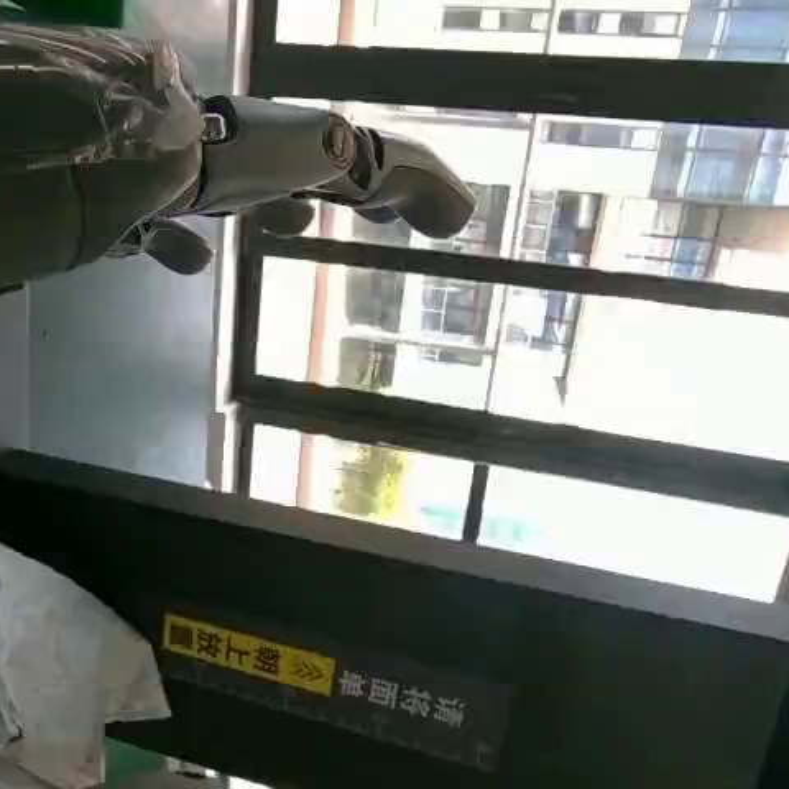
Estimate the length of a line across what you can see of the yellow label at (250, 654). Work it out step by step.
Real size ~ 8.8 cm
Endpoints: (164, 631), (332, 677)
Size in the image = sqrt((332 - 164)**2 + (677 - 631)**2) = 174 px
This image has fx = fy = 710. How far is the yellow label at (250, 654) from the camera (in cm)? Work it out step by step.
Distance from the camera = focal length * real size / size in the image = 710 * 8.8 / 174 = 35.9 cm
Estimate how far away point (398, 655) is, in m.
0.317
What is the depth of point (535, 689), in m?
0.299
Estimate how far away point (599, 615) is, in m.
0.287
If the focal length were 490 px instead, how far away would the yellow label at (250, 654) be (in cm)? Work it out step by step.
Distance from the camera = focal length * real size / size in the image = 490 * 8.8 / 174 = 24.8 cm
